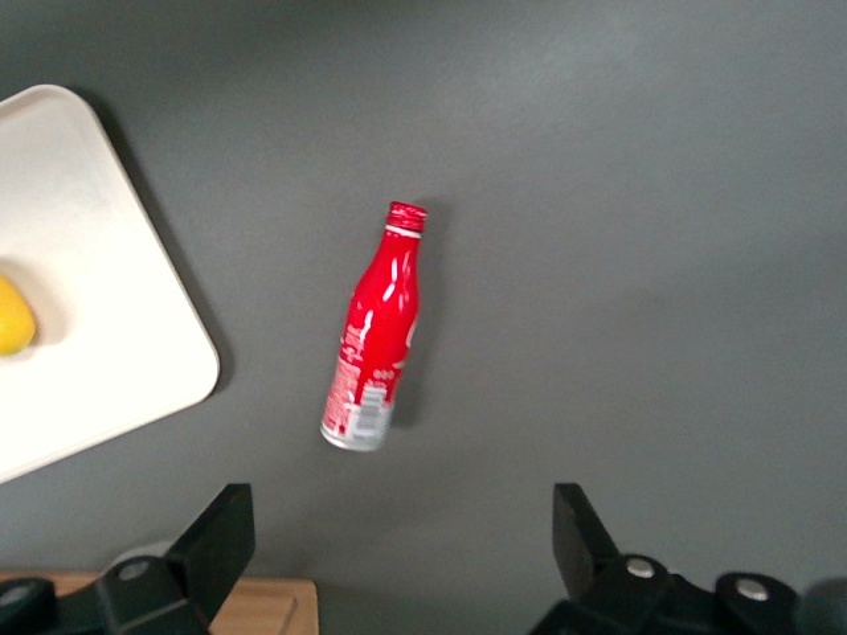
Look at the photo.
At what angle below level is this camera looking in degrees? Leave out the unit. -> 79
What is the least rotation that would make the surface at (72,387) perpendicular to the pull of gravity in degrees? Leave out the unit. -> 0
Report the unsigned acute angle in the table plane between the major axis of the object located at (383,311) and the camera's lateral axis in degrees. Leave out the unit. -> 75
